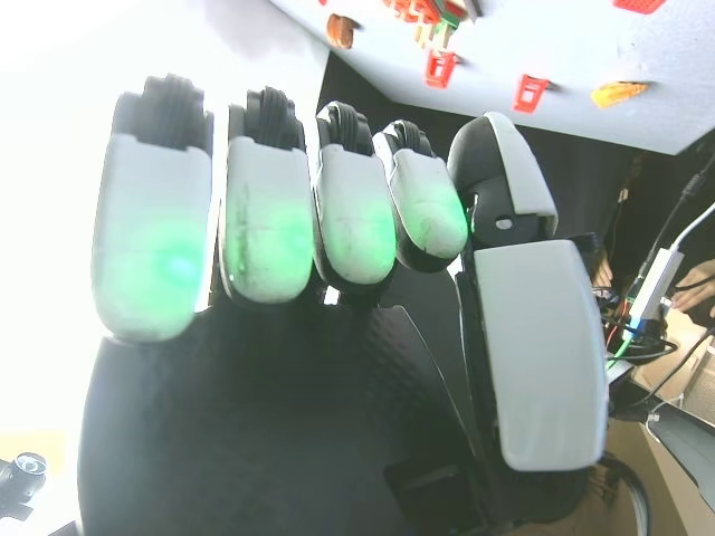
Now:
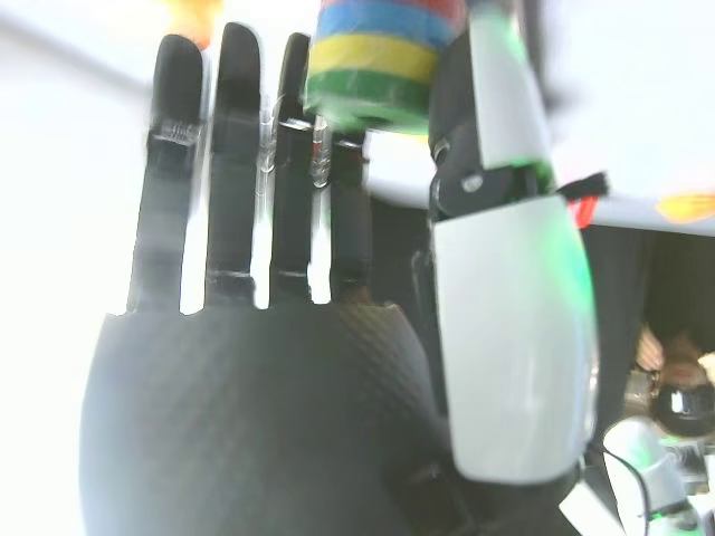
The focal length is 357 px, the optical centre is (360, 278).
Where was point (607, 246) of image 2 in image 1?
[583, 173]
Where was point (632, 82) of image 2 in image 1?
out of view
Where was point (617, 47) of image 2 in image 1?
out of view
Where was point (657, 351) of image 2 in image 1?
[610, 277]
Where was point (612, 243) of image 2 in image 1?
[588, 172]
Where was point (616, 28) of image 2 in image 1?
out of view
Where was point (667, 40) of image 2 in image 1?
out of view
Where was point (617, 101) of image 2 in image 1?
out of view
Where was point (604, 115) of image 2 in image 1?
out of view
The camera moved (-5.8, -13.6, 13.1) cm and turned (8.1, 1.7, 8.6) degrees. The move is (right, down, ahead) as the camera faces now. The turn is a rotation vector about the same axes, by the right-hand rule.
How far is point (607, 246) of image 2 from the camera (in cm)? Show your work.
Match in image 1: (583, 173)
Lens distortion: small
Corrected for the turn = (583, 173) rotated by (-8.1, -1.7, -8.6) degrees = (547, 198)
Parallax in x = 547 − 607 = -60 px
Pixels from centre = 547 − 360 = 187 px
Depth = (focal length × move right − pixels from centre × move ahead) / parallax = (357 × (-5.8) − 187 × 13.1) / (-60) = (-2070.6 − 2449.7) / (-60) = -4520.3 / (-60) = 75.3 cm
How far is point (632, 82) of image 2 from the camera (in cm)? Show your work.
Match in image 1: out of view, so can't triangulate
Estimated depth ≈ 15.9 cm
